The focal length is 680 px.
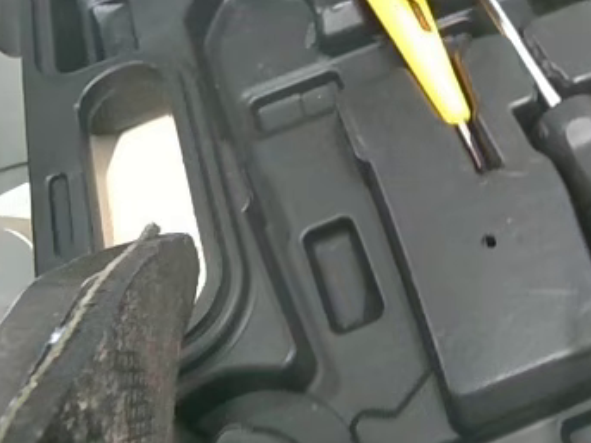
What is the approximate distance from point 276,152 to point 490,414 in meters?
0.088

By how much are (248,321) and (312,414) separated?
2.5cm

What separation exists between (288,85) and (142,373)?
5.26 inches

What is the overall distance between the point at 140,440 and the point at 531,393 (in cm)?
9.1

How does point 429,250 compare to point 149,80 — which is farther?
point 149,80

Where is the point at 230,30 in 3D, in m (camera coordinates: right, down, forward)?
(-0.021, -0.061, 0.217)

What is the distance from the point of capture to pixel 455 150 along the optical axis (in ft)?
0.554

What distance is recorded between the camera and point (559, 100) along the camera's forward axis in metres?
0.167

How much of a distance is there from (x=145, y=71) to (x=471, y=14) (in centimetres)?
9.7

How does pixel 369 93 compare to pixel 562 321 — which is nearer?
pixel 562 321

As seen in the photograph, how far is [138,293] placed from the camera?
81 millimetres

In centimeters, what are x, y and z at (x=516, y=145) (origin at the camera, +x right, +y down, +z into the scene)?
(5.5, -1.9, 16.4)

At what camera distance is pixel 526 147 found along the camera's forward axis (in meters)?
0.164

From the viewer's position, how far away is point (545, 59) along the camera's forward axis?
0.174 metres

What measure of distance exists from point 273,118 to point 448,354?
0.088 meters

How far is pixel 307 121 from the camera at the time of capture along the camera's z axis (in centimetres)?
19.0

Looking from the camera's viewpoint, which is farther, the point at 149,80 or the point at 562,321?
the point at 149,80

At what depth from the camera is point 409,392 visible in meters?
0.148

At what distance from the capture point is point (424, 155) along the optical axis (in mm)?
170

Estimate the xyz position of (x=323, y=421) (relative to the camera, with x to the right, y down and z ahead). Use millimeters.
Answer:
(6, 43, 149)

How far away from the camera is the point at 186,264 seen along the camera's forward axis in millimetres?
103
